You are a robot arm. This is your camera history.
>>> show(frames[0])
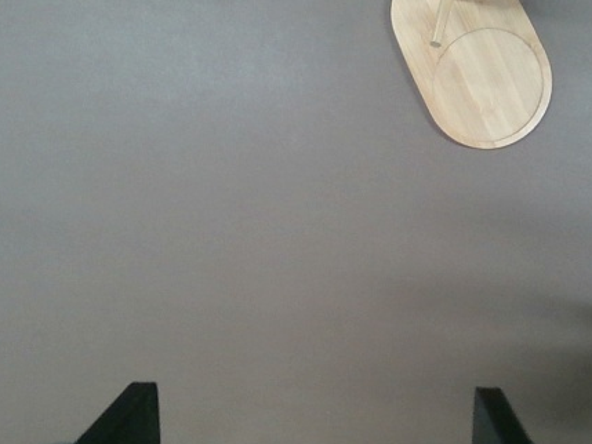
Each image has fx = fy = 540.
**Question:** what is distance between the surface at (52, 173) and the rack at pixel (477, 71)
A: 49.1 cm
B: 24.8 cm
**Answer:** A

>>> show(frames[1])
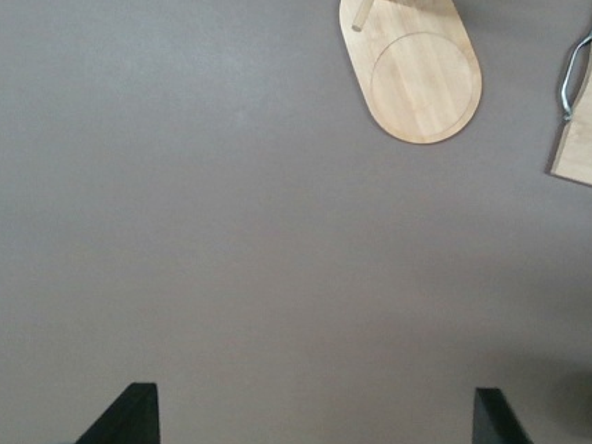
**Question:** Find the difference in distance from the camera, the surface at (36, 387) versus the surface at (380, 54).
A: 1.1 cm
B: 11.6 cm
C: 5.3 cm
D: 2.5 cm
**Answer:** B

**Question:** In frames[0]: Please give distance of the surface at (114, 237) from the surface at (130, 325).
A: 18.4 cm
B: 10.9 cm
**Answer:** B

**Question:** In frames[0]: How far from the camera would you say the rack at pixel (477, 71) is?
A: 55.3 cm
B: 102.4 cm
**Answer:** A

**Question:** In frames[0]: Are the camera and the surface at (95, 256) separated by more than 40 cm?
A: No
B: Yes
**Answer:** B

